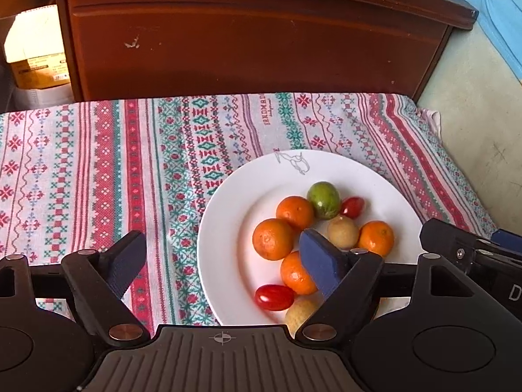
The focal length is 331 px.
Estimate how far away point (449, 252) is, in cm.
13.7
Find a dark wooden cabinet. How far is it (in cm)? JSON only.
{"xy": [249, 36], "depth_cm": 31.3}
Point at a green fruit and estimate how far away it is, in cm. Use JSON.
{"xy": [322, 201], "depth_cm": 25.4}
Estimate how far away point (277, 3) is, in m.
0.287
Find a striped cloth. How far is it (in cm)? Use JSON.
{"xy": [68, 187], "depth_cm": 26.8}
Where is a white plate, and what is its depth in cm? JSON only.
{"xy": [240, 205], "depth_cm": 26.6}
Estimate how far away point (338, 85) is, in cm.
37.5
